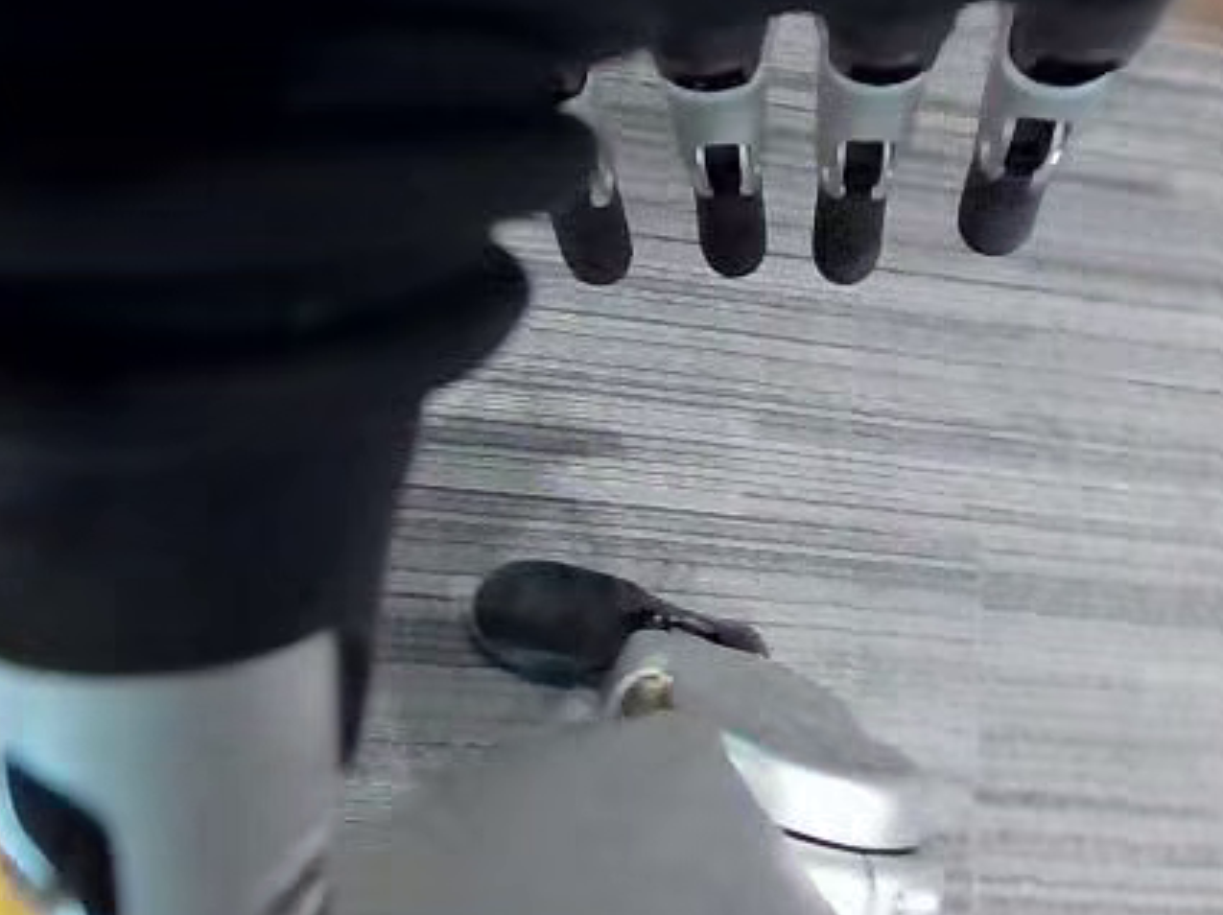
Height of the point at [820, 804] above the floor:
0.320 m
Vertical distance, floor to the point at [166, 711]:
0.537 m
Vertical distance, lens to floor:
0.614 m
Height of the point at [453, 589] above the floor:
0.020 m
